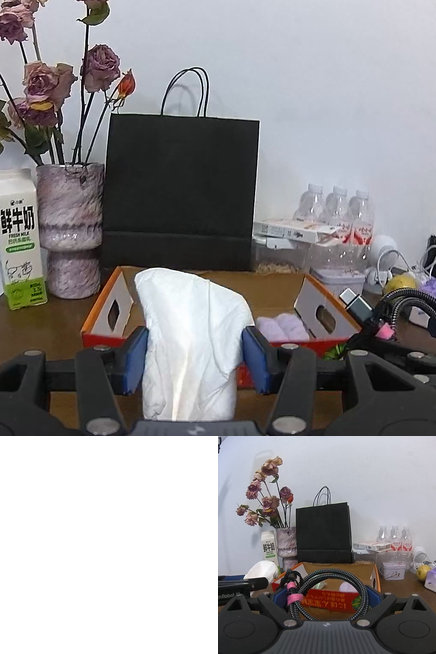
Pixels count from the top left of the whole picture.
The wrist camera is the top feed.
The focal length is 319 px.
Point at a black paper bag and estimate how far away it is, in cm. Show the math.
Position in the image: (182, 193)
Opposite edges: (104, 186), (255, 193)
Span in pixels = √((255 − 104)² + (193 − 186)²) = 151 px
Real span ≈ 25.1 cm
Depth = focal length × real span / span in pixels = 319 × 25.1 / 151 = 53.0 cm
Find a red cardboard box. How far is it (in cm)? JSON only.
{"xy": [109, 312], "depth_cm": 40.6}
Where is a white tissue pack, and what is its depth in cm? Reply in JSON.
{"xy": [193, 342], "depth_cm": 14.4}
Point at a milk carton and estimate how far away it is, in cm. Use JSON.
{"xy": [20, 240], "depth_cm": 46.2}
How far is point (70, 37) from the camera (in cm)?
51.1
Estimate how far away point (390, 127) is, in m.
0.617
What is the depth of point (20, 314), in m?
0.464
